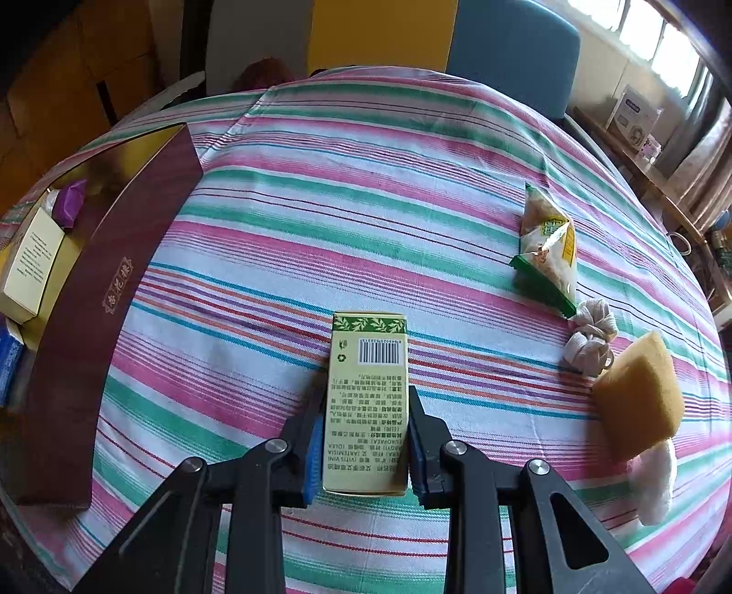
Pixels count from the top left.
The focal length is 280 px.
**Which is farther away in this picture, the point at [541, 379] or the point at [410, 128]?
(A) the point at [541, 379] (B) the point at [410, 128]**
B

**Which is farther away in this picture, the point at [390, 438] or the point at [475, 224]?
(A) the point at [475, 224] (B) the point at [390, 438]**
A

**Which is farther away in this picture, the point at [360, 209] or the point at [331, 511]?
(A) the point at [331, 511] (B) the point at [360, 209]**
B

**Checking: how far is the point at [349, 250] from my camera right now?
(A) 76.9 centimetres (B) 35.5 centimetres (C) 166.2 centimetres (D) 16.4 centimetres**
D

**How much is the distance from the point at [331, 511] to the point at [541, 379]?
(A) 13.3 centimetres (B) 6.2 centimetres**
A

